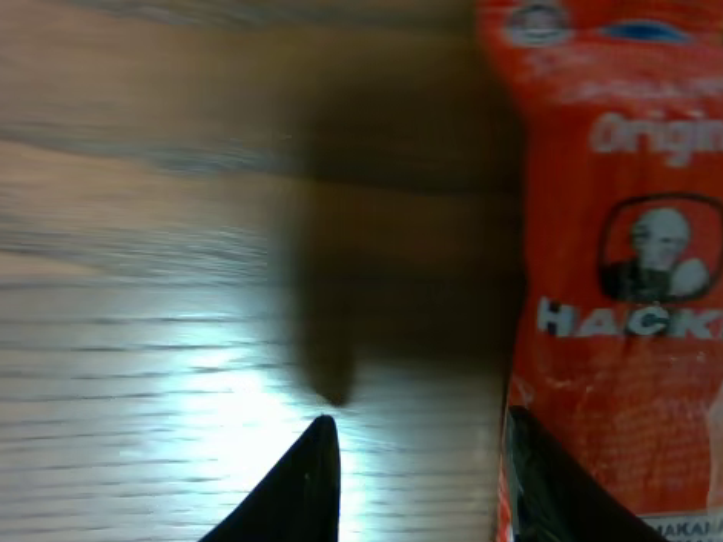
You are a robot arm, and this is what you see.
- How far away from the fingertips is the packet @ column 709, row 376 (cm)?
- About 6.3 cm straight-line.
